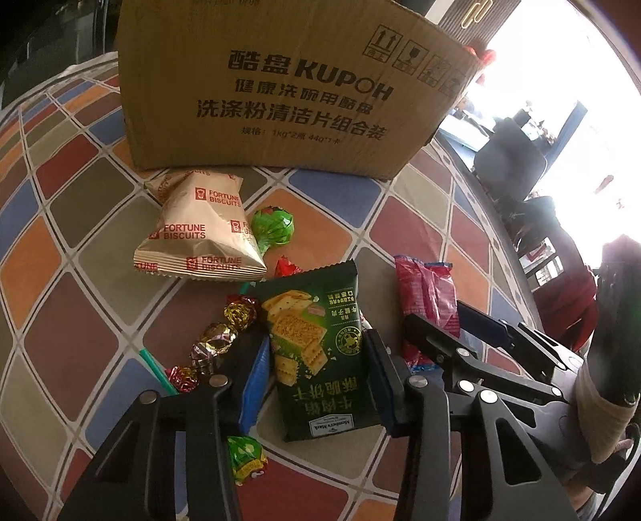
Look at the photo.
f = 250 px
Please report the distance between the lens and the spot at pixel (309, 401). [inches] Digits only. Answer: 4
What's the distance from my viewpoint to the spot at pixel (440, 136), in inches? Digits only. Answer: 14
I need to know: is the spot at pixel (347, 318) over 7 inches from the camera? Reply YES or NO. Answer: NO
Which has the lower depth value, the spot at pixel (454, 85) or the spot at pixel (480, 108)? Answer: spot at pixel (454, 85)
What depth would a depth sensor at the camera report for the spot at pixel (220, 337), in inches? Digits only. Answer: 4
